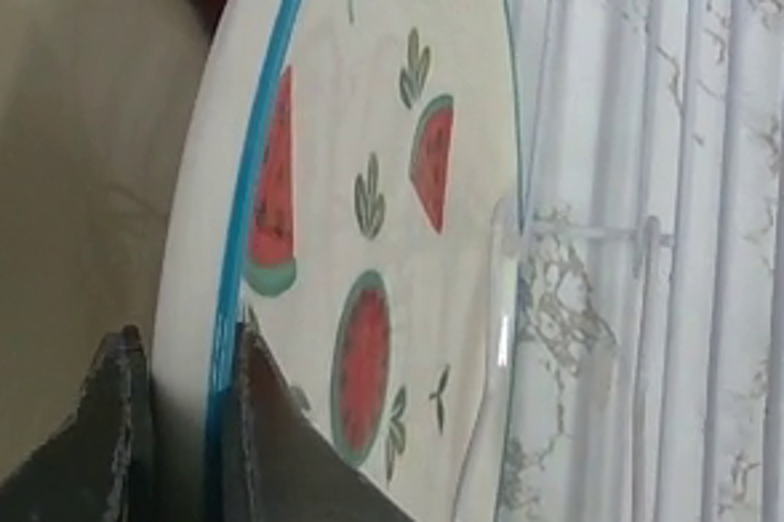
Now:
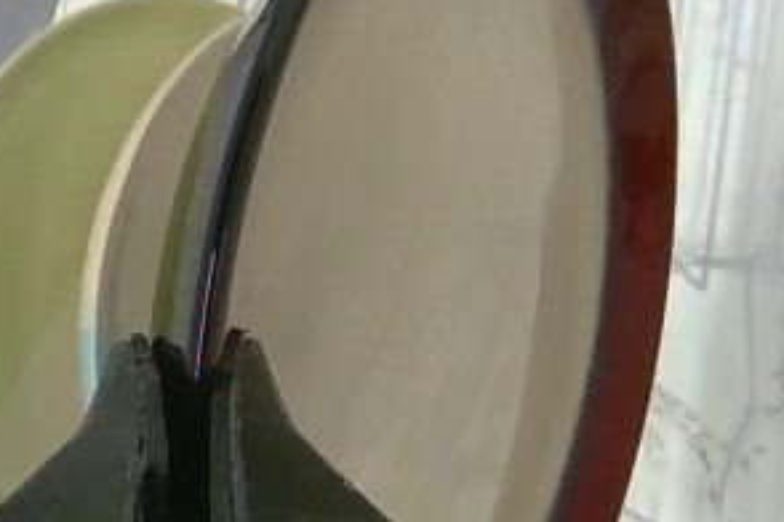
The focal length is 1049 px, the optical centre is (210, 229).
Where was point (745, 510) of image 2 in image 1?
hidden
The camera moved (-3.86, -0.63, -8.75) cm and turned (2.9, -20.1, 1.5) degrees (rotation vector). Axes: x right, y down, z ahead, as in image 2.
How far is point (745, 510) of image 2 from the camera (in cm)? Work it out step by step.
Same point in image 1: hidden, so can't triangulate
Depth by eye ≈ 35.9 cm
